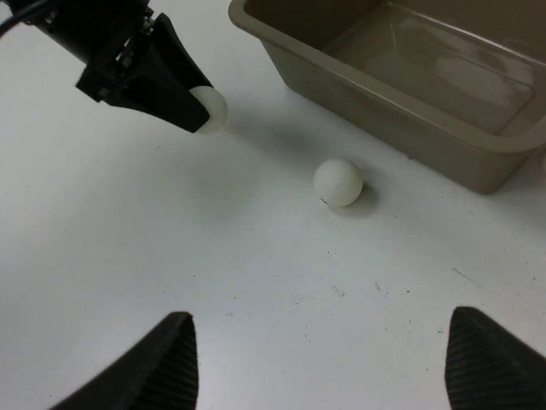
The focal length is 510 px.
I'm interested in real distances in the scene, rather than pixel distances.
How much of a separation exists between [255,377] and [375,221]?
154 millimetres

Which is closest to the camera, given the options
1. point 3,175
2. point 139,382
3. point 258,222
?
point 139,382

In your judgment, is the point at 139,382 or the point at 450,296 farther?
the point at 450,296

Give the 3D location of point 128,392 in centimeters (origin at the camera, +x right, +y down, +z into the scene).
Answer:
(-2.3, 3.0, 8.3)

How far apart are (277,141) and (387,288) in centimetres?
18.6

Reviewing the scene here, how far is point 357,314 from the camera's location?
368 mm

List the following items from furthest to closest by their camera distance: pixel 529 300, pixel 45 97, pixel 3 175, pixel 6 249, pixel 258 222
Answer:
pixel 45 97 → pixel 3 175 → pixel 6 249 → pixel 258 222 → pixel 529 300

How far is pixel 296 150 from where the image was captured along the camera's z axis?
0.481 meters

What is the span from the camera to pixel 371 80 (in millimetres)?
381

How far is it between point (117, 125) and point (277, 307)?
28.3 cm

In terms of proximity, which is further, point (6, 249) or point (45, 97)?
point (45, 97)

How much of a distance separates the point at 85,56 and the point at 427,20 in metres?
0.358

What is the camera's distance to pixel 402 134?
0.412m

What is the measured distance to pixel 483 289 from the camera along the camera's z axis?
0.361m

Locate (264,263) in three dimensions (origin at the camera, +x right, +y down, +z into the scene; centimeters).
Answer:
(-0.7, 4.6, 41.0)

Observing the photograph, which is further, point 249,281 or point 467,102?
point 467,102

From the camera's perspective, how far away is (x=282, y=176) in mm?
463

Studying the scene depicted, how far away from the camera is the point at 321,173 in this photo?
411 mm

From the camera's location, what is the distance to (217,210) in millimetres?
453

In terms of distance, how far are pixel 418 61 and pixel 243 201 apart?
0.778 ft

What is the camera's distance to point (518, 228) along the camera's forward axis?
1.267ft

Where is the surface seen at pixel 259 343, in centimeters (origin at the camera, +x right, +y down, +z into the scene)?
(-1.0, 9.9, 36.9)

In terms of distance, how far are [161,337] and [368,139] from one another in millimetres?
396
